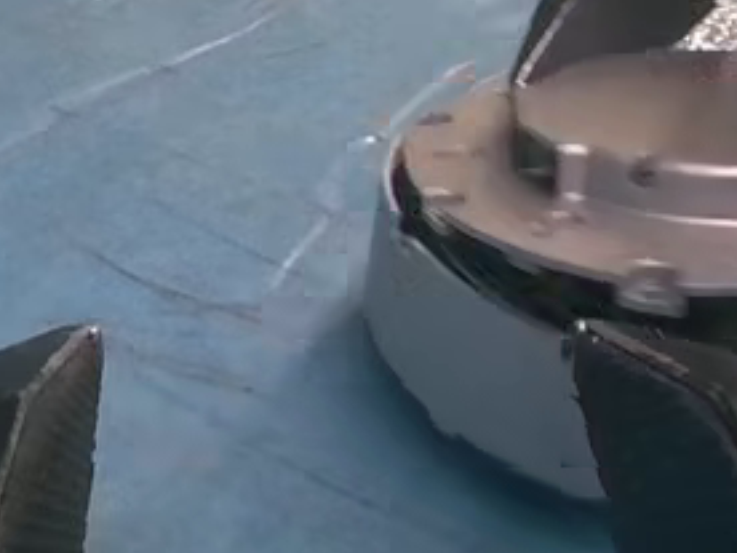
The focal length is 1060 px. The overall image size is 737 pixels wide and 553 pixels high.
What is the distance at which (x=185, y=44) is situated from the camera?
280 mm

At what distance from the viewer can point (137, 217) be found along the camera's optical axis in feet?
0.683

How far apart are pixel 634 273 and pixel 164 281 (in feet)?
0.294

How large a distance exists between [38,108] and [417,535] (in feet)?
0.463

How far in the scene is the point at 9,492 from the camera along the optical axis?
0.071m

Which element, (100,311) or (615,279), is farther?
(100,311)

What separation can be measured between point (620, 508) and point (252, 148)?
0.153 m

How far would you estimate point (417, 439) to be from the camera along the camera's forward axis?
0.561ft

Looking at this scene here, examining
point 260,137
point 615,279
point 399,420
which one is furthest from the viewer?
point 260,137

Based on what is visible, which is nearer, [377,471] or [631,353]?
[631,353]

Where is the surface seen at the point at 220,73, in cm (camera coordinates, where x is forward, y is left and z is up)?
(26.8, 3.8, 5.2)

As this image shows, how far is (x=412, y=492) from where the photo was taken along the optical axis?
6.36 inches

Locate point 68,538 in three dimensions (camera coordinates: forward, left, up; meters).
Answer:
(0.094, 0.028, -0.024)

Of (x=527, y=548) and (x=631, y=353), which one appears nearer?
(x=631, y=353)

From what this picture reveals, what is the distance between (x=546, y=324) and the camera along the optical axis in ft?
0.484

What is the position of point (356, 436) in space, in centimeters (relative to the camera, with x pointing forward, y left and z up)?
(16.9, 0.2, -2.6)

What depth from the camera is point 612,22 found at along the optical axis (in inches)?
7.59

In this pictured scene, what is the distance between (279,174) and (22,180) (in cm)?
5.6

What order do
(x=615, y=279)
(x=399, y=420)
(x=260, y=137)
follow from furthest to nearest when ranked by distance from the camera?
(x=260, y=137)
(x=399, y=420)
(x=615, y=279)

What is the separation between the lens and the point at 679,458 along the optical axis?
8.5 cm

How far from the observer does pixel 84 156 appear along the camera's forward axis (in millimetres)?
224

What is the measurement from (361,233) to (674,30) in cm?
7.0

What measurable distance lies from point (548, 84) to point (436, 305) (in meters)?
0.047
